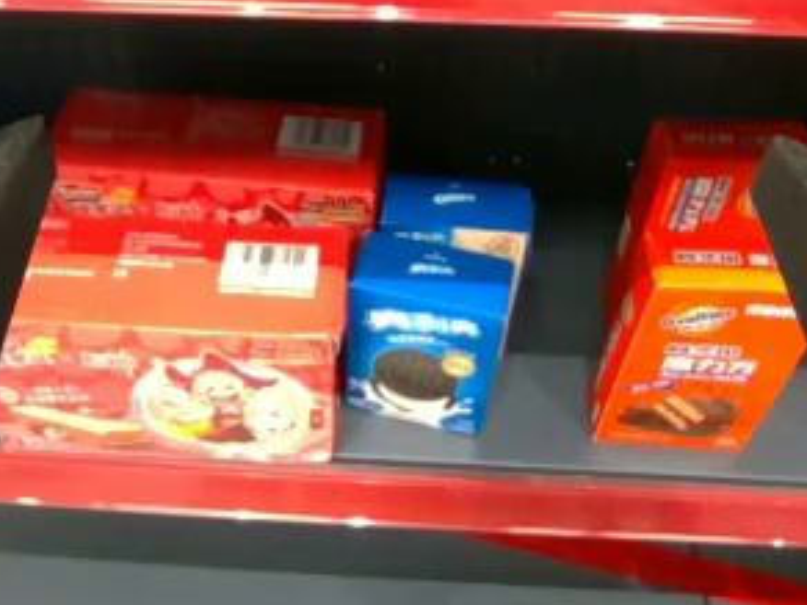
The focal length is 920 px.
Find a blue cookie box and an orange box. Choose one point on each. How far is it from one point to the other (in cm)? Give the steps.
Blue cookie box: at (426, 285), depth ≈ 53.5 cm
Orange box: at (703, 352), depth ≈ 52.8 cm
Offset in the image plane ≈ 16.4 cm
Depth offset = 53.5 − 52.8 = 0.7 cm
Straight-line distance = √(offset in the image plane² + depth offset²) = √(16.4² + 0.7²) = 16.4 cm
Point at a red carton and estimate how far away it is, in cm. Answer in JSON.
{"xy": [169, 354], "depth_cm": 51.7}
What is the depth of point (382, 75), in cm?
74.7
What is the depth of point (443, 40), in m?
0.716
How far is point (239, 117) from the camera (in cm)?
60.6
